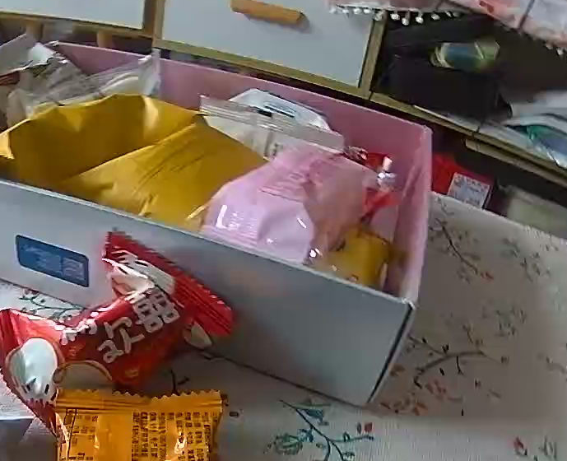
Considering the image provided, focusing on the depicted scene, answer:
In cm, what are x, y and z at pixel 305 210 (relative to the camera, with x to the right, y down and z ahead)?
(0.8, -0.7, 21.0)

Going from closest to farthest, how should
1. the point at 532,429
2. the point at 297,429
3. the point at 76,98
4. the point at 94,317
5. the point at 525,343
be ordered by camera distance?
the point at 94,317 < the point at 297,429 < the point at 532,429 < the point at 525,343 < the point at 76,98

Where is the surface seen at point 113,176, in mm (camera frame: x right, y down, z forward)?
(-65, -22, 233)

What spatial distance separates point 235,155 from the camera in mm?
266

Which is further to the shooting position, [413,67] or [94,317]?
[413,67]

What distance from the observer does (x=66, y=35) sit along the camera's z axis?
3.925ft

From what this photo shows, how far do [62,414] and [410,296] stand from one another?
11.3 centimetres

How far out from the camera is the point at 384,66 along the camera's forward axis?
3.403 ft

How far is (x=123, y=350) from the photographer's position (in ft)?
0.58

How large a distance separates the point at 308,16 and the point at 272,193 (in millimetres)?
872

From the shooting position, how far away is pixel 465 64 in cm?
96.4

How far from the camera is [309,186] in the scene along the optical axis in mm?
229

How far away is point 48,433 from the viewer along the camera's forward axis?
16.6cm

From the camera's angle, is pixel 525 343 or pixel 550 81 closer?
pixel 525 343

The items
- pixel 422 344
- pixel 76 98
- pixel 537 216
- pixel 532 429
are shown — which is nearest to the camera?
pixel 532 429

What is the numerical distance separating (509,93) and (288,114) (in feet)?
2.81

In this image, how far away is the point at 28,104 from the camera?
290 mm

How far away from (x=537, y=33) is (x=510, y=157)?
22.6 centimetres

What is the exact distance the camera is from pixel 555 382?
0.26 metres

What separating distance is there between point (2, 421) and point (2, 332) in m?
0.04

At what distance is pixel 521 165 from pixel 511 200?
0.09m

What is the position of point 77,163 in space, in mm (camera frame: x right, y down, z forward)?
(-83, -29, 242)

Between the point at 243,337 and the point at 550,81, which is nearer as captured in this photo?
the point at 243,337
